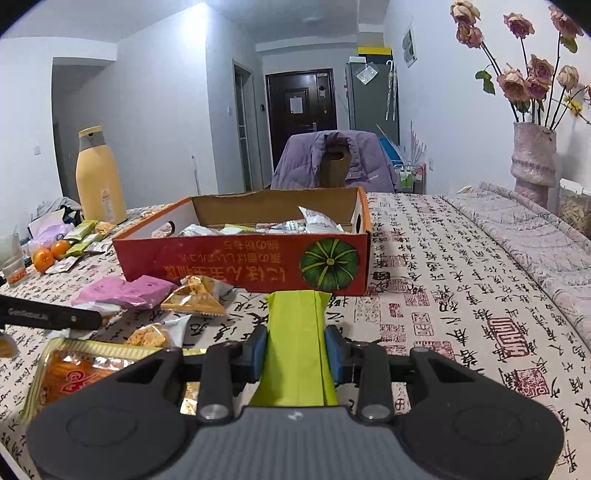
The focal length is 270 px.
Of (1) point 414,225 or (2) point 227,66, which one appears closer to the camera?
(1) point 414,225

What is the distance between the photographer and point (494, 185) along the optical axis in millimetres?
622

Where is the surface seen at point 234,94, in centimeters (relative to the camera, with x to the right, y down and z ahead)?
(-80.6, -224.3, 300.2)

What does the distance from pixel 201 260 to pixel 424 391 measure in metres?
0.273

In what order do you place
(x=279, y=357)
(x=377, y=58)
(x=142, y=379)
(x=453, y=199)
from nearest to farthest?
(x=142, y=379) → (x=279, y=357) → (x=453, y=199) → (x=377, y=58)

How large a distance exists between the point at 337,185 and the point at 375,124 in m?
1.993

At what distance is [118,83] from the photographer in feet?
7.547

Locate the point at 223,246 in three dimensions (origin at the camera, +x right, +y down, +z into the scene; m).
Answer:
(-0.076, -0.022, 0.280)

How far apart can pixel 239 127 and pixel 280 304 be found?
3.815 metres

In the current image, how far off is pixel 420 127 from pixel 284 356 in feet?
7.481

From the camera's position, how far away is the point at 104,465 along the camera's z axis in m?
0.031

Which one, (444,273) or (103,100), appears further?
(103,100)

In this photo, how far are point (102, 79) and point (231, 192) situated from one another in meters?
2.496

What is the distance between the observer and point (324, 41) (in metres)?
3.349

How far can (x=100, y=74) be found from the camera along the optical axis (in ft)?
7.319

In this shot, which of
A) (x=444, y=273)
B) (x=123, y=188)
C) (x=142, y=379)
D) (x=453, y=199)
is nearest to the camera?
(x=142, y=379)

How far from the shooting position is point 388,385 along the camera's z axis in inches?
2.66

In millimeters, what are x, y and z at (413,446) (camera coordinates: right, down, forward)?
(23, 35, 42)

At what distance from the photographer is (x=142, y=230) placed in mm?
373

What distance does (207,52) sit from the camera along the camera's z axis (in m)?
2.162

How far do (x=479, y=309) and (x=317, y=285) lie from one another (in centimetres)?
17.5

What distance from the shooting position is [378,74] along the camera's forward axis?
7.829 feet

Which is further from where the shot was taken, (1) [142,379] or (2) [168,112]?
(2) [168,112]
